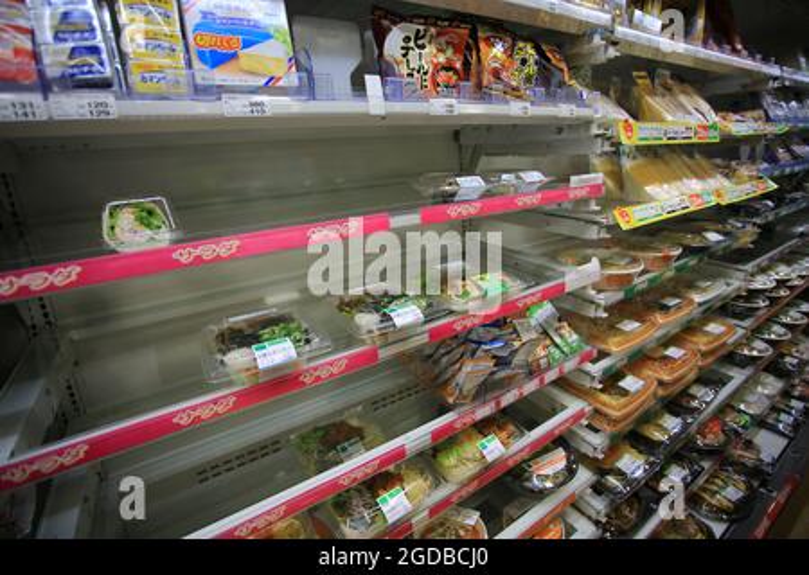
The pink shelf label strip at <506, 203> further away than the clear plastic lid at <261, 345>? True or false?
True.

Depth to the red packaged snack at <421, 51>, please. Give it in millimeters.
665 mm.

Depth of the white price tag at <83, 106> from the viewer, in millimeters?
423 mm.

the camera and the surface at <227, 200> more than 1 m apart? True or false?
False.

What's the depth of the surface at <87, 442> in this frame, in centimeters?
47.0 cm.

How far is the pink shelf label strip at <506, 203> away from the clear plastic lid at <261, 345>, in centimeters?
42.6 cm.

